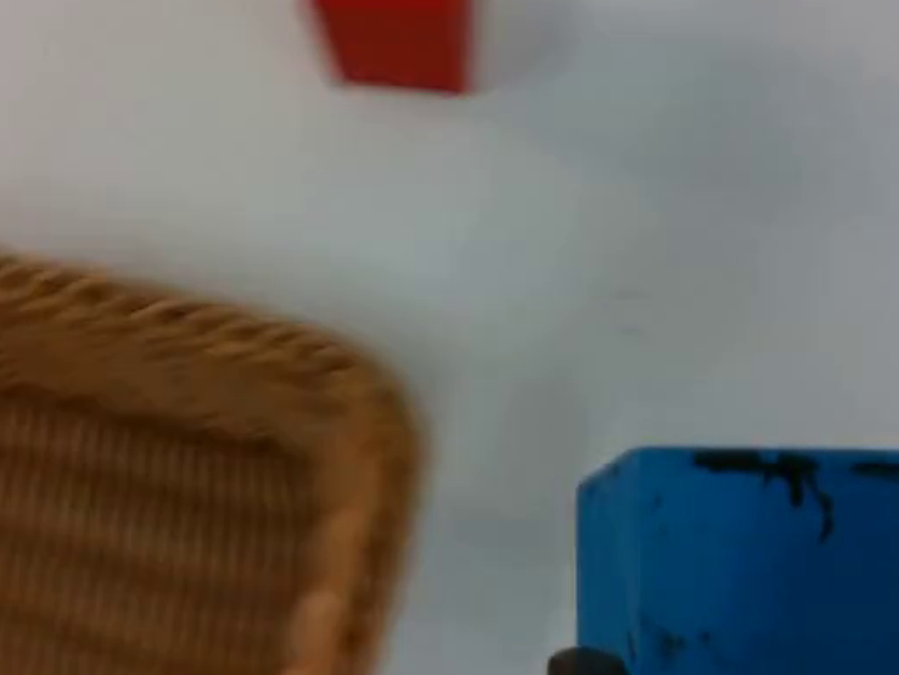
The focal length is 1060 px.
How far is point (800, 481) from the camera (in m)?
0.108
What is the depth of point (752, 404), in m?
0.343
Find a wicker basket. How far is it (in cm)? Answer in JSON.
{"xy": [149, 487], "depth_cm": 33.7}
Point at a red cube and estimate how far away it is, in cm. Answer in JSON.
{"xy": [394, 35], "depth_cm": 34.3}
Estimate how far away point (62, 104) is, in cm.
38.5
